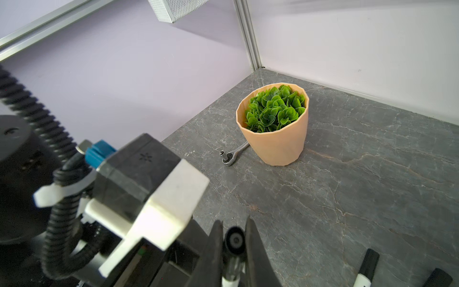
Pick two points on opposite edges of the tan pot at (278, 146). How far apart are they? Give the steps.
True size ≈ 13.0 cm
Edge pixels: (236, 121), (307, 125)
Size in pixels = √((307 - 236)² + (125 - 121)²) = 71 px
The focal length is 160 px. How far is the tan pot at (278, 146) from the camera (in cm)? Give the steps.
Distance from the camera = focal length × true size / size in pixels = 160 × 13.0 / 71 = 29.3 cm
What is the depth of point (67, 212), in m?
0.08
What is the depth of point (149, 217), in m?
0.07
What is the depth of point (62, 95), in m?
0.44
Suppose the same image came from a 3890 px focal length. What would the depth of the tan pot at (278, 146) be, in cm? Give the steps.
Distance from the camera = focal length × true size / size in pixels = 3890 × 13.0 / 71 = 712.3 cm
